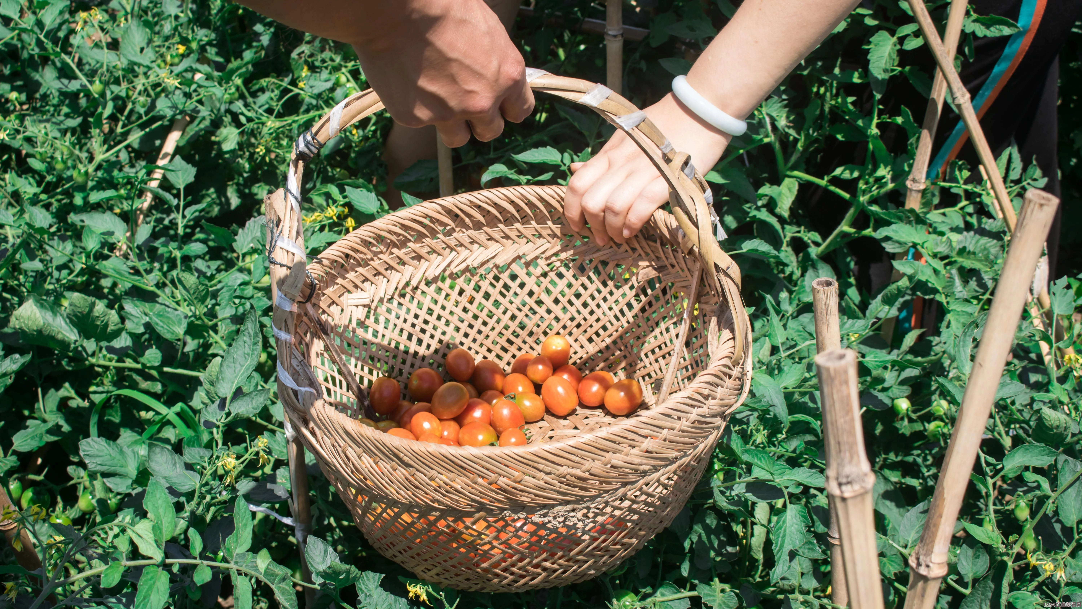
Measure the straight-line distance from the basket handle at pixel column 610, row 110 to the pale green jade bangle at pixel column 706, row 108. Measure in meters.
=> About 0.122 meters.
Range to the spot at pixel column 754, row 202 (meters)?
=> About 0.906 meters.
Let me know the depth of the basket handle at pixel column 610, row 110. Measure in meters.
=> About 0.654 meters.
